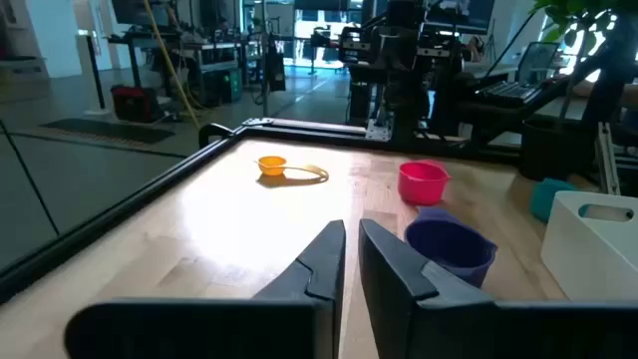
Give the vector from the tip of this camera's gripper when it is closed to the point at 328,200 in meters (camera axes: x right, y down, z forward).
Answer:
(0.000, 0.009, 0.386)

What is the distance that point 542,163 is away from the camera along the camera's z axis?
59.4cm

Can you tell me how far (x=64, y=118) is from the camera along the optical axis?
4.003 meters

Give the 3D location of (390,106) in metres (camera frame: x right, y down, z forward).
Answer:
(0.149, -0.166, 0.703)

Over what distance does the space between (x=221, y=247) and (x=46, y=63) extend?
6.531m

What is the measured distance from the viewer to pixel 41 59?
16.192 feet

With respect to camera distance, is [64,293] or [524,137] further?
[524,137]

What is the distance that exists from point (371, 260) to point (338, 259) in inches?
0.60

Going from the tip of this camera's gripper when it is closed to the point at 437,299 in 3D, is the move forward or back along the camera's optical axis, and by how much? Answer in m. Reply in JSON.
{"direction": "back", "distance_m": 0.052}

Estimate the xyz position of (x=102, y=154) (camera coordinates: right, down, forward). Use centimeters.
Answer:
(-204.0, -26.5, 297.1)

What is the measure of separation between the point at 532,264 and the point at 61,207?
2.608 meters

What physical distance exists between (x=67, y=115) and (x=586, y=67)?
16.984 feet

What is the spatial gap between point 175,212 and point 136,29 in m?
4.731

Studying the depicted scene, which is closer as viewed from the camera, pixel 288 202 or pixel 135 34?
pixel 288 202

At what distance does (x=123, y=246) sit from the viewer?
36.7 centimetres

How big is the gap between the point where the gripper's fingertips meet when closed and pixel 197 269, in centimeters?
27.8

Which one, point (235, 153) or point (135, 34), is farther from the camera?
point (135, 34)

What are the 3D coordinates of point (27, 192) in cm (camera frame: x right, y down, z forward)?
(-207.2, 7.3, 224.6)

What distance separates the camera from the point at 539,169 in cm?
60.2

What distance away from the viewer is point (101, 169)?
8.778 ft

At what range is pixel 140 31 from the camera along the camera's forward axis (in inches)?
160.06

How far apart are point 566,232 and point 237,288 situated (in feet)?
1.123

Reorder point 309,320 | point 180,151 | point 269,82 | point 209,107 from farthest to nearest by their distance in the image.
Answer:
point 209,107
point 180,151
point 269,82
point 309,320

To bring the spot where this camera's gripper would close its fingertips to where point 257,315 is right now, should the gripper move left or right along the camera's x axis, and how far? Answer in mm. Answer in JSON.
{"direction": "left", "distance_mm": 17}

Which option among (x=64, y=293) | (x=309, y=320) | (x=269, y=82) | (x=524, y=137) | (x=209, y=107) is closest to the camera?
(x=309, y=320)

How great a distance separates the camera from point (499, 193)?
54.9 cm

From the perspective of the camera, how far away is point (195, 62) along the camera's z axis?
4.632 m
